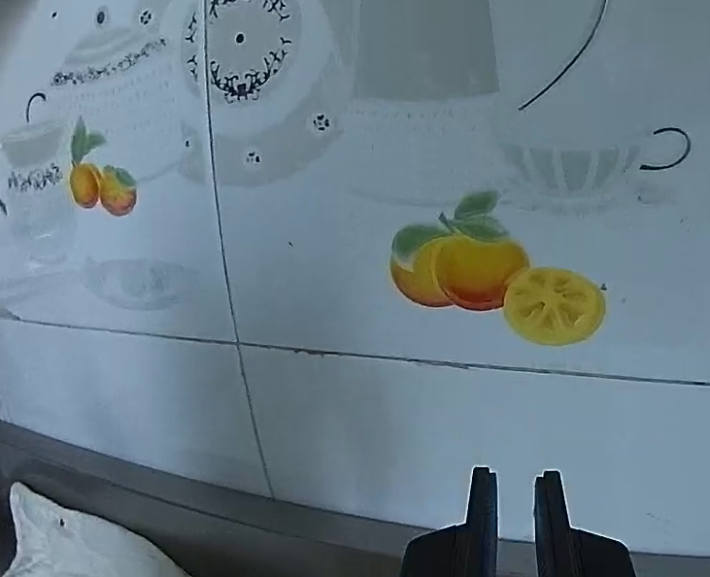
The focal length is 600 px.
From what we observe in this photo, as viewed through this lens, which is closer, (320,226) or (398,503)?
(320,226)

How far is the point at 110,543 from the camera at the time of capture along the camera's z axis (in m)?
0.421

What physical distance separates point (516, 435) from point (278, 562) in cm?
18.4

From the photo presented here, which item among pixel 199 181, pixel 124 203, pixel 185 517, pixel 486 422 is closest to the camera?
pixel 486 422

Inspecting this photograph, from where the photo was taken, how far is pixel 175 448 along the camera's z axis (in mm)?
401

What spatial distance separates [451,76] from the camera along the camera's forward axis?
0.243 metres

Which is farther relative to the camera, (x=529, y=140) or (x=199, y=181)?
(x=199, y=181)

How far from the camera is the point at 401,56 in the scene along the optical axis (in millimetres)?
250

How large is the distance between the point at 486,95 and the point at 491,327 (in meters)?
0.106

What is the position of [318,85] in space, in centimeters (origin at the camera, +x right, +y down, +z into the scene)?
(-2.1, -9.4, 27.1)

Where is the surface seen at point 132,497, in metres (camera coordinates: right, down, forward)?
(-0.171, 0.146, 0.402)

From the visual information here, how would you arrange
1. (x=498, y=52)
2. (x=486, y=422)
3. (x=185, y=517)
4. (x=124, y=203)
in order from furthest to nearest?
(x=185, y=517) → (x=124, y=203) → (x=486, y=422) → (x=498, y=52)

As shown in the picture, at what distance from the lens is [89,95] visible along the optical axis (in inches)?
13.11

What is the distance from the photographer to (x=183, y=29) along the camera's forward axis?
29.2 centimetres

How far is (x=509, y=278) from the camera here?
0.856 ft

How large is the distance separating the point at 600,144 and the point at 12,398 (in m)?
0.525

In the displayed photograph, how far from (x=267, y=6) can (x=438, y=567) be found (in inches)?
10.40

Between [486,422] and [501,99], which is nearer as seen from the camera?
[501,99]

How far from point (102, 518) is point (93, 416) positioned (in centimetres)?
8.2

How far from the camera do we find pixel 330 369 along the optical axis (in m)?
0.319

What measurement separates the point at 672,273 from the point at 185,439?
319 mm

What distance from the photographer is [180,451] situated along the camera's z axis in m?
0.399

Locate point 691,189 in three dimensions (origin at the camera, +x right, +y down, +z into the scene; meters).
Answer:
(0.135, -0.043, 0.215)
